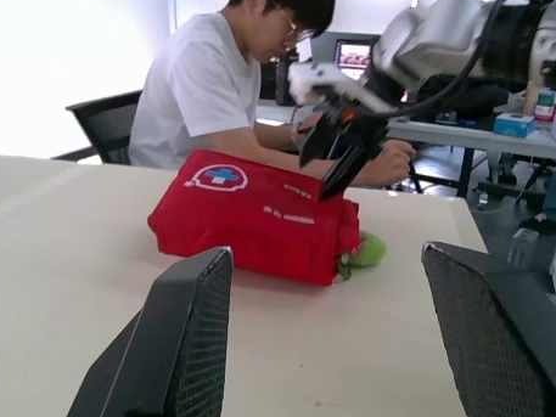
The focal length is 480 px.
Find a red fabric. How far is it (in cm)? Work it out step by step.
Location: (260, 210)
Opposite edges: (163, 197), (358, 237)
Size in the image = √((358 - 163)² + (237 - 197)²) = 199 px
Actual size ≈ 18.8 cm
Distance = focal length × actual size / size in the image = 480 × 18.8 / 199 = 45.3 cm
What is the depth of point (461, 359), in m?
0.082
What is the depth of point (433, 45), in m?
0.376
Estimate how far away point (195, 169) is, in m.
0.476
